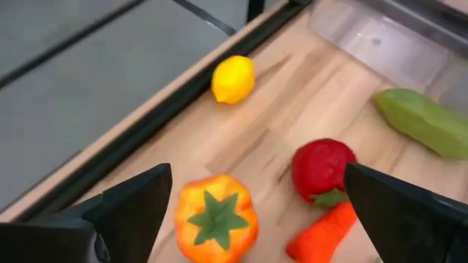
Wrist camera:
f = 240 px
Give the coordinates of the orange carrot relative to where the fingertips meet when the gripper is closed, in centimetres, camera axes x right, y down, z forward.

(5.6, 8.2, 9.8)

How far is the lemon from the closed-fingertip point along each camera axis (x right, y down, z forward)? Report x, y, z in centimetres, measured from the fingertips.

(-1.4, -8.3, 17.6)

